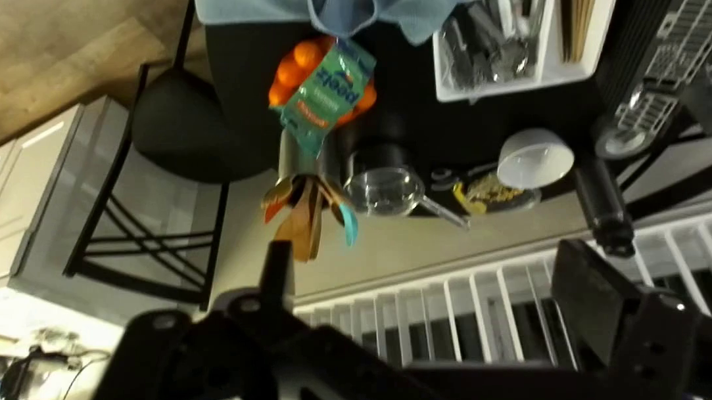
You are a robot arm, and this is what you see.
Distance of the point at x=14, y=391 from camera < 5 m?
Yes.
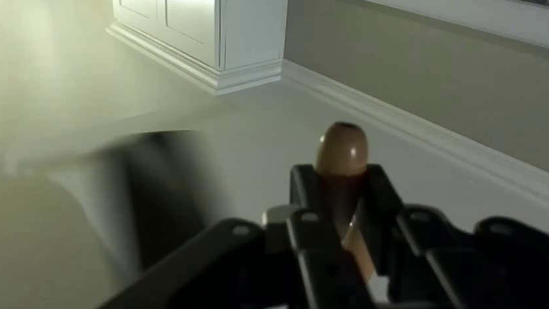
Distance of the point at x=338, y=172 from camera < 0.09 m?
No.
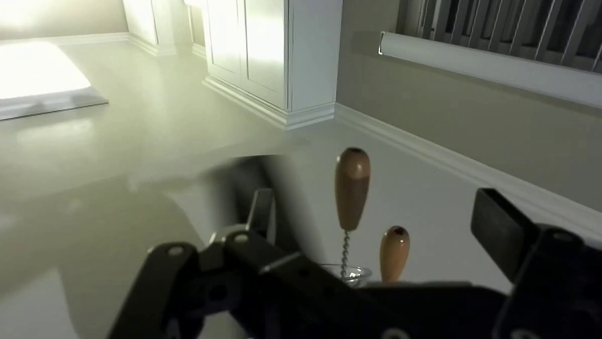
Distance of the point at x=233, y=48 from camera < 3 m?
Yes.
